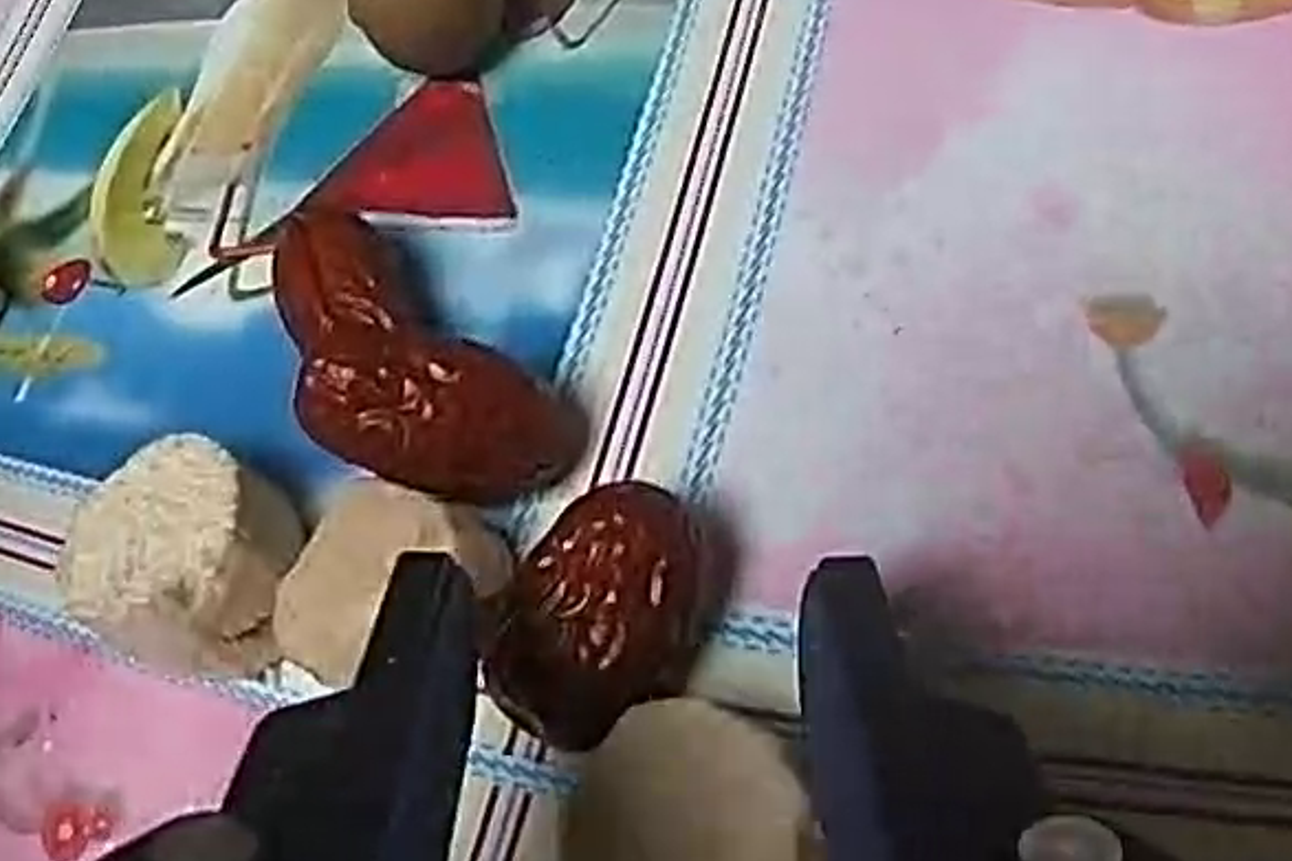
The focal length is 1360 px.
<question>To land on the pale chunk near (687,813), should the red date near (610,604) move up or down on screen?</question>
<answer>down</answer>
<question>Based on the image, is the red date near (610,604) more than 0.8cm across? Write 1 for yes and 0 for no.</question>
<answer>1</answer>
